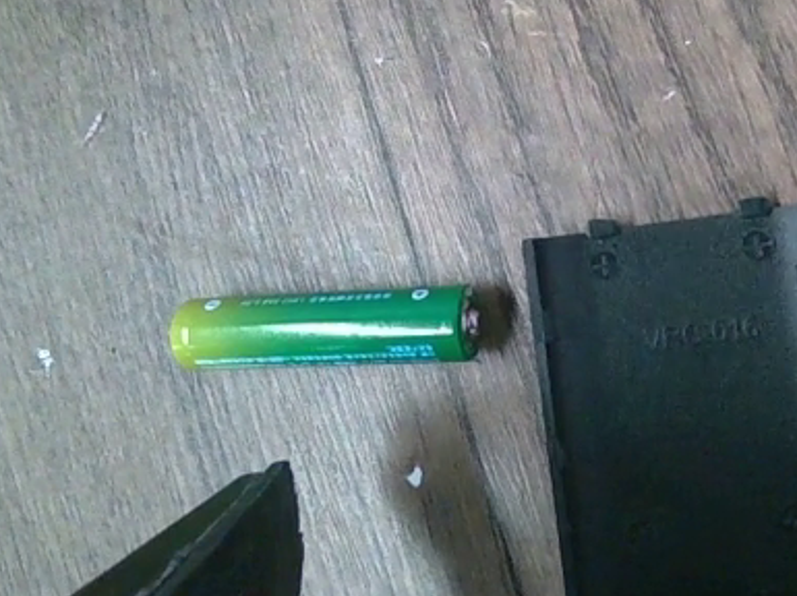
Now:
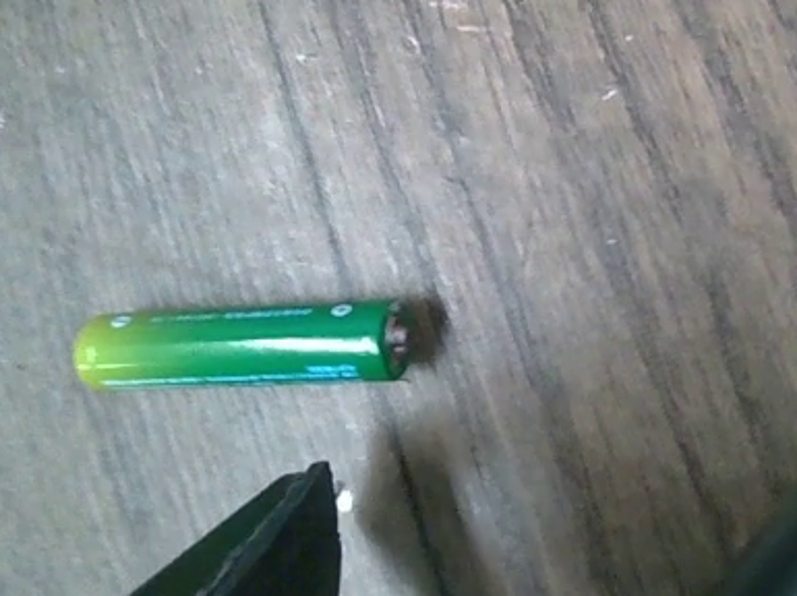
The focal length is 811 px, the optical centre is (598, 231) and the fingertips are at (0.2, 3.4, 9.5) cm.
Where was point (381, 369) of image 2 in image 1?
[457, 349]
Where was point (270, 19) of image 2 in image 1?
[350, 25]
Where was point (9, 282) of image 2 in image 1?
[103, 270]
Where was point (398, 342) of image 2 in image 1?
[471, 325]
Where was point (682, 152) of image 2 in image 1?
[737, 148]
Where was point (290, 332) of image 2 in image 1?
[371, 315]
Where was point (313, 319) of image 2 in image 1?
[393, 303]
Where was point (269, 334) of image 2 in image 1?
[351, 317]
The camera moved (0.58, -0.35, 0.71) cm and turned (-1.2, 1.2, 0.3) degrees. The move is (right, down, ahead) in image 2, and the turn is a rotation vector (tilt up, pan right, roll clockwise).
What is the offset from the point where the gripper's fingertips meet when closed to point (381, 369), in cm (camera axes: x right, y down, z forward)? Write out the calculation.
In image 1: (457, 349)
Lens distortion: small
Corrected for the turn = (457, 349) rotated by (1.2, -1.2, -0.3) degrees = (440, 333)
Shift in x = 440 − 381 = 59 px
Pixels from centre = 440 − 598 = -158 px
Depth = (focal length × move right − pixels from centre × move ahead) ÷ shift = (811 × 0.58 − (-158) × 0.71) ÷ 59 = (470.38 − (-112.18)) ÷ 59 = 582.56 ÷ 59 = 9.9 cm
Right of the camera = (x − centre x) × depth ÷ focal length = (381 − 598) × 9.9 ÷ 811 = -2.6 cm
Down from the camera = (y − centre y) × depth ÷ focal length = (369 − 231) × 9.9 ÷ 811 = 1.7 cm
Offset = (right, down, depth) − fingertips = (-2.6, 1.7, 9.9) − (0.2, 3.4, 9.5) = (-2.8, -1.7, 0.4) cm
Would the fingertips close on that exact spot? maybe
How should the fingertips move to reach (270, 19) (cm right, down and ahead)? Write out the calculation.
In image 1: (350, 25)
Lens distortion: small
Corrected for the turn = (350, 25) rotated by (1.2, -1.2, -0.3) degrees = (329, 7)
Shift in x = 329 − 270 = 59 px
Pixels from centre = 329 − 598 = -269 px
Depth = (focal length × move right − pixels from centre × move ahead) ÷ shift = (811 × 0.58 − (-269) × 0.71) ÷ 59 = (470.38 − (-190.99)) ÷ 59 = 661.37 ÷ 59 = 11.2 cm
Right of the camera = (x − centre x) × depth ÷ focal length = (270 − 598) × 11.2 ÷ 811 = -4.5 cm
Down from the camera = (y − centre y) × depth ÷ focal length = (19 − 231) × 11.2 ÷ 811 = -2.9 cm
Offset = (right, down, depth) − fingertips = (-4.5, -2.9, 11.2) − (0.2, 3.4, 9.5) = (-4.7, -6.3, 1.7) cm
Would the fingertips close on that exact spot? no
